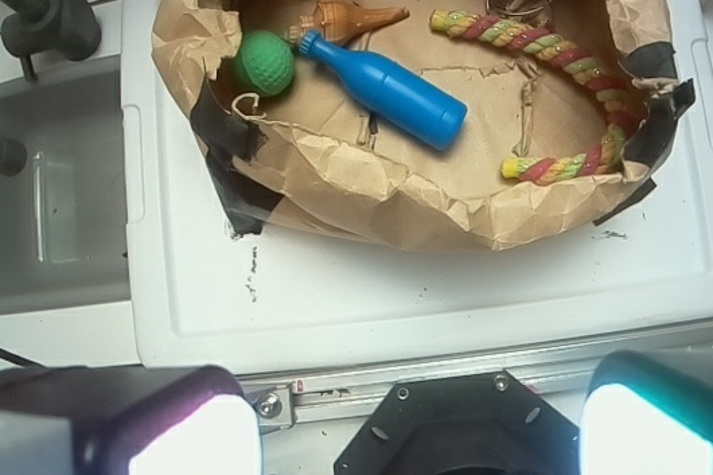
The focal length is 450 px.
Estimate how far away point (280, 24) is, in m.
0.312
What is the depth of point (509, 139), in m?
0.306
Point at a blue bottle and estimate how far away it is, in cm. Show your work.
Pixel: (386, 88)
Edge pixels: (303, 39), (457, 130)
Apparent size = sqrt((457 - 303)^2 + (130 - 39)^2) = 179 px
Actual size ≈ 11.4 cm
Distance from the camera = focal length * actual size / apparent size = 450 * 11.4 / 179 = 28.7 cm
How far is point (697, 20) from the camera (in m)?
0.304
